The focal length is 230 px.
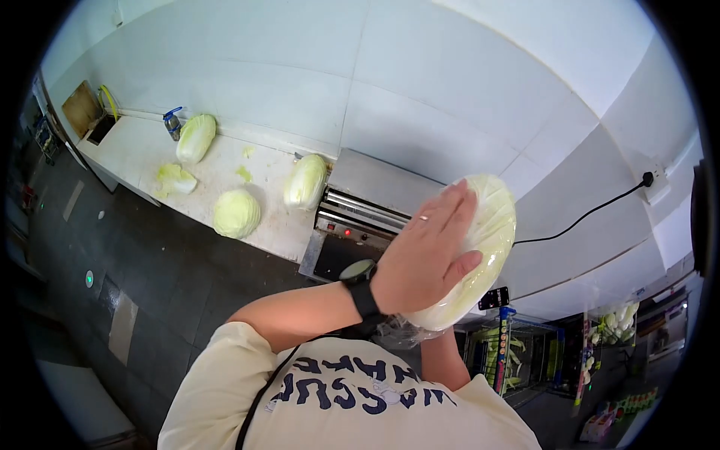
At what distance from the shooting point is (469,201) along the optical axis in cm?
25.2

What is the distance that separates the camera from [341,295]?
0.806 ft

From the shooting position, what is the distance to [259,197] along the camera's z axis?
0.83m

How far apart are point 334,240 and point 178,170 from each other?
0.81 metres

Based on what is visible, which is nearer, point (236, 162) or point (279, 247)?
point (279, 247)

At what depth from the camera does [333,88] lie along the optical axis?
0.77 meters

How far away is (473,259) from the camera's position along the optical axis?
0.22m

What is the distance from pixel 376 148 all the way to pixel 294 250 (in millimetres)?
467

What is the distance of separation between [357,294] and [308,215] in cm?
59.2

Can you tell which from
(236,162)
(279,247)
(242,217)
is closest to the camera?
(242,217)

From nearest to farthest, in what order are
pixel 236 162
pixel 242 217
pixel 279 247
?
pixel 242 217 < pixel 279 247 < pixel 236 162

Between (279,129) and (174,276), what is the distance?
1.40m

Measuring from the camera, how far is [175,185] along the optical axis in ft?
2.51

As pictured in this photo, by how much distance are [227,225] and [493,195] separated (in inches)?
29.16

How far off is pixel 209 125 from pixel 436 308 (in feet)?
3.58

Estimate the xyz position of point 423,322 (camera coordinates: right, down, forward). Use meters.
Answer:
(0.086, 0.136, 0.274)

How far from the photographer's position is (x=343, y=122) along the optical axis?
30.94 inches

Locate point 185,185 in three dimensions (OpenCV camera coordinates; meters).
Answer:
(-0.734, -0.143, 0.769)

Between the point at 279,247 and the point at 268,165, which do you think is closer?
the point at 279,247

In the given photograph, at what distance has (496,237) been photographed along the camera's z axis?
24.1 centimetres

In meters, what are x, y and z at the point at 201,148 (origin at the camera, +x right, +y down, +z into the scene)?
(-0.687, -0.310, 0.809)

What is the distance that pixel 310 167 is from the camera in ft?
2.45
